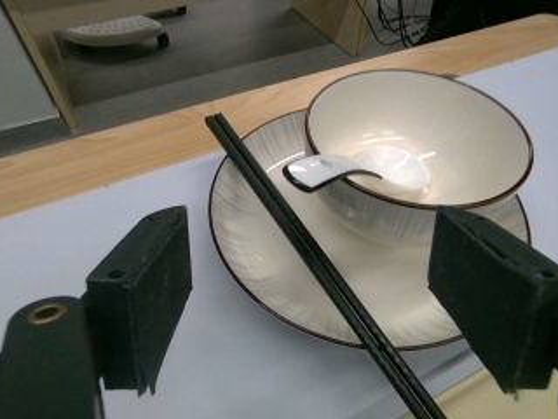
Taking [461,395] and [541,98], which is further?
[541,98]

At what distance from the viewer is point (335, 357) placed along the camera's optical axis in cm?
19.3

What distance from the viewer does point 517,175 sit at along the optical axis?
0.602 feet

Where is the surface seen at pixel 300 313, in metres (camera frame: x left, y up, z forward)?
(-0.011, -0.053, 0.192)

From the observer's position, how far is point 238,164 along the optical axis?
21.8cm

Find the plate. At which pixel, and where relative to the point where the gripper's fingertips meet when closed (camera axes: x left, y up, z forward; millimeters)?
[269, 254], offset (13, -19, 110)

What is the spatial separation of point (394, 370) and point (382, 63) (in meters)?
0.36

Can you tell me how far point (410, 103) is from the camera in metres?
0.24

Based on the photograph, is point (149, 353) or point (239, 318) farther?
point (239, 318)

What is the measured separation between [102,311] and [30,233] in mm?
221

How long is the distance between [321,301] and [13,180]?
10.62 inches

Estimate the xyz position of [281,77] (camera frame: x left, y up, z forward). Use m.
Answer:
(-0.009, 0.513, 1.475)

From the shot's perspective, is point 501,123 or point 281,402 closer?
point 281,402

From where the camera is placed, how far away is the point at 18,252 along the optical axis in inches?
9.20

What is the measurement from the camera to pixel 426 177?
23.8 cm

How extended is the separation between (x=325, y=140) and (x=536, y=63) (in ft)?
1.00

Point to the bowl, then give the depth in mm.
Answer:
[426,123], 238 mm

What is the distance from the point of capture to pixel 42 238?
24.1cm

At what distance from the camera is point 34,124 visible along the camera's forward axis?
4.070 ft
